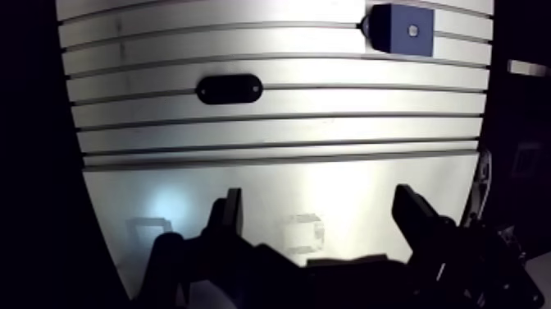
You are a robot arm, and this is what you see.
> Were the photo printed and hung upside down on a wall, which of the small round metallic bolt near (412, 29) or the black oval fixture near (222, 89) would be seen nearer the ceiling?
the black oval fixture
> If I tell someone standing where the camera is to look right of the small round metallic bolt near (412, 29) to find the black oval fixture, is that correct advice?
no
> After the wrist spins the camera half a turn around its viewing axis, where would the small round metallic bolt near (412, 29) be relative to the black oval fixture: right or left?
left
